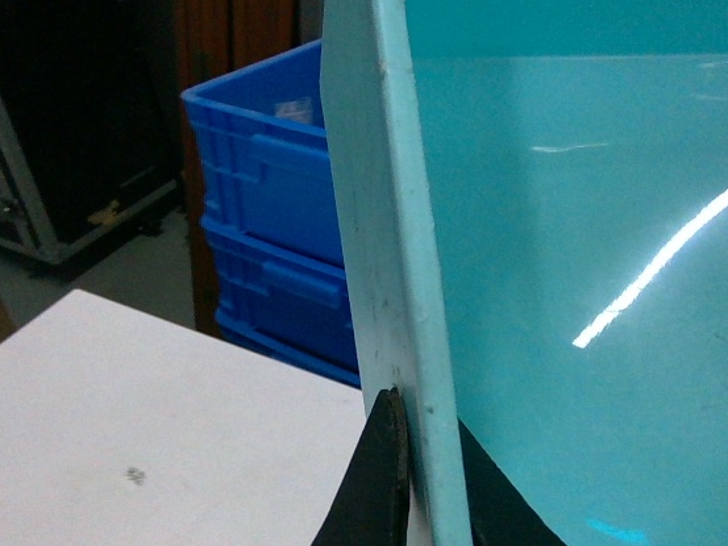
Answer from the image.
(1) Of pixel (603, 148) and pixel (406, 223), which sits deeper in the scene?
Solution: Pixel (603, 148)
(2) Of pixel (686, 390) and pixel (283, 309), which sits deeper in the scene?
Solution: Pixel (283, 309)
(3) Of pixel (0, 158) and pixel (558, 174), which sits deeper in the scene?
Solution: Pixel (0, 158)
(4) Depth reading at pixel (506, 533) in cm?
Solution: About 6.4 cm
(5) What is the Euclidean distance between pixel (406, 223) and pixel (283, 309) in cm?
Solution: About 61.6 cm
